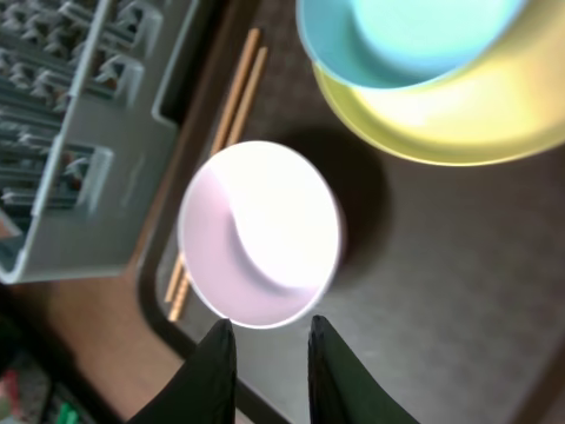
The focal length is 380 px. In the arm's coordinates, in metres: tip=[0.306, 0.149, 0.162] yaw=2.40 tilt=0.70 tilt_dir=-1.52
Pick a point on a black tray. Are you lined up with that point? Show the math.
Black tray: at (491, 246)
Spot straight below the gripper: (403, 275)
Error right in the picture ≈ 0.049 m
Error up in the picture ≈ 0.021 m
Picture right, in the arm's axes = (cos(yaw), sin(yaw)) = (cos(2.40), sin(2.40)) = (-0.737, 0.675)
Picture up, in the arm's axes = (-sin(yaw), cos(yaw)) = (-0.675, -0.737)
Move = error right × picture right + error up × picture up = 0.049 × (-0.737, 0.675) + 0.021 × (-0.675, -0.737) = (-0.050, 0.018) m
Target = tip + move = (0.306, 0.149) + (-0.050, 0.018) = (0.256, 0.167) m
Distance to move = √((-0.050)² + 0.018²) = 0.053 m
Lined up (within 0.02 m)? 0.053 ≥ 0.02, so no
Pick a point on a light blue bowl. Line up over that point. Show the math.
Light blue bowl: at (383, 42)
Spot straight below the gripper: (403, 275)
Error right in the picture ≈ -0.009 m
Error up in the picture ≈ 0.149 m
Picture right, in the arm's axes = (cos(yaw), sin(yaw)) = (cos(2.40), sin(2.40)) = (-0.737, 0.675)
Picture up, in the arm's axes = (-sin(yaw), cos(yaw)) = (-0.675, -0.737)
Move = error right × picture right + error up × picture up = -0.009 × (-0.737, 0.675) + 0.149 × (-0.675, -0.737) = (-0.094, -0.116) m
Target = tip + move = (0.306, 0.149) + (-0.094, -0.116) = (0.212, 0.033) m
Distance to move = √((-0.094)² + (-0.116)²) = 0.149 m
Lined up already (within 0.02 m)? 0.149 ≥ 0.02, so no
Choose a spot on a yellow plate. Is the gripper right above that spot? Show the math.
Yellow plate: at (558, 75)
Spot straight below the gripper: (403, 275)
Error right in the picture ≈ 0.081 m
Error up in the picture ≈ 0.111 m
Picture right, in the arm's axes = (cos(yaw), sin(yaw)) = (cos(2.40), sin(2.40)) = (-0.737, 0.675)
Picture up, in the arm's axes = (-sin(yaw), cos(yaw)) = (-0.675, -0.737)
Move = error right × picture right + error up × picture up = 0.081 × (-0.737, 0.675) + 0.111 × (-0.675, -0.737) = (-0.135, -0.027) m
Target = tip + move = (0.306, 0.149) + (-0.135, -0.027) = (0.171, 0.122) m
Distance to move = √((-0.135)² + (-0.027)²) = 0.138 m
Lined up (within 0.02 m)? 0.138 ≥ 0.02, so no
